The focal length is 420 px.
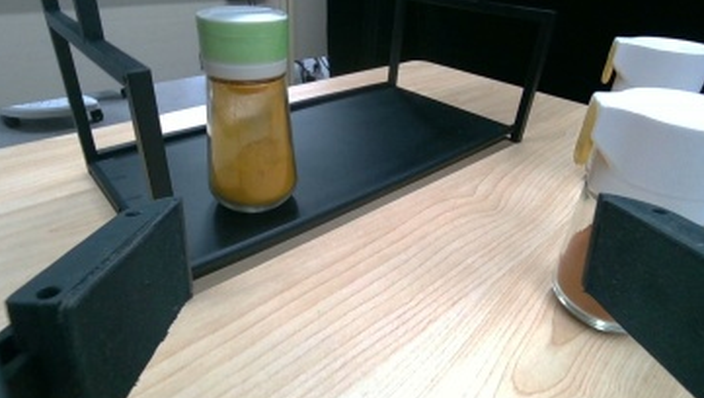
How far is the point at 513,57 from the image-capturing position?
3.066 feet

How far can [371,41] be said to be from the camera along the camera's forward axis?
5.171ft

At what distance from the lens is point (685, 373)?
0.249ft

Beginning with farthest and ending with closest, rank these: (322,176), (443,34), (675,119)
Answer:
1. (443,34)
2. (322,176)
3. (675,119)

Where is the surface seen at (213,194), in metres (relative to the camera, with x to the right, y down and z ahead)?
(-0.107, -0.004, 0.324)

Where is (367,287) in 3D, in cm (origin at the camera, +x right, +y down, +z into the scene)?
(1.0, 5.9, 28.3)

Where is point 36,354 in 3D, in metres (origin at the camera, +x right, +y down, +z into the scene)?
(-0.043, 0.021, 0.057)

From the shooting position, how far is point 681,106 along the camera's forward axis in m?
0.211

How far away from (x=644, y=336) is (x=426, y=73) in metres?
0.709

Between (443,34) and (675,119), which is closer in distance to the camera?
(675,119)

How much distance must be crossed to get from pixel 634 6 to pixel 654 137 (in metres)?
0.777

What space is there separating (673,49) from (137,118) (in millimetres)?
391

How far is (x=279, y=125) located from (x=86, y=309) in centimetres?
25.2

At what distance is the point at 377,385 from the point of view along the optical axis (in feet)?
0.732

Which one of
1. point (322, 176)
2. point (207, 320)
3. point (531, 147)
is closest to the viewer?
point (207, 320)

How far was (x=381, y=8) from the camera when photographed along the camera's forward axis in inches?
58.96

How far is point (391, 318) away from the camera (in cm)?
26.2

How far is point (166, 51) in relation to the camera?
5.033ft

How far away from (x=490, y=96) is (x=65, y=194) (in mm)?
560

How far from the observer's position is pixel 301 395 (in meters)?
0.216

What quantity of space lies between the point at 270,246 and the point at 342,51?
5.212ft

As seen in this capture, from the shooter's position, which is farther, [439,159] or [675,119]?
[439,159]

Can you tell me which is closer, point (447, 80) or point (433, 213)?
point (433, 213)
